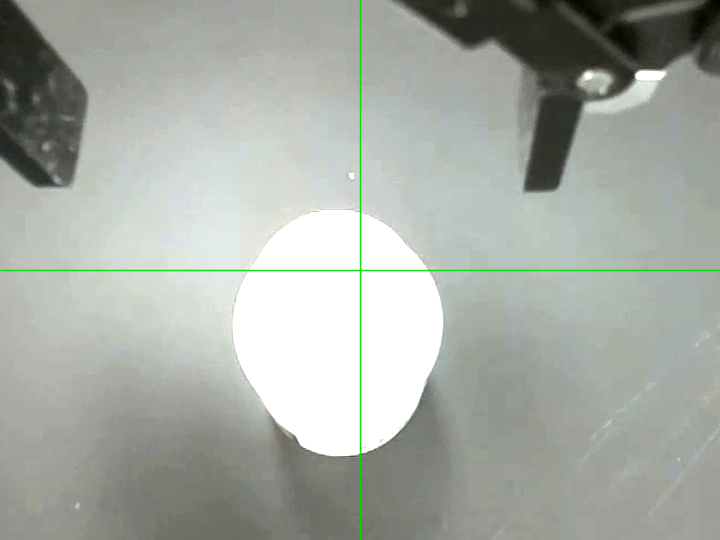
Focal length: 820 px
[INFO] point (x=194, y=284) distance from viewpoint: 11.9in.
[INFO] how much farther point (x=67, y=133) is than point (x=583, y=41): 2.3in.
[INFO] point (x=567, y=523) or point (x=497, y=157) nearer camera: Point (x=567, y=523).
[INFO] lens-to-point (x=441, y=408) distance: 11.3in.
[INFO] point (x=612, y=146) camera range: 12.6in.
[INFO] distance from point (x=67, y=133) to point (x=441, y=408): 6.6in.
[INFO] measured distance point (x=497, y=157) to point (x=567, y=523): 5.5in.
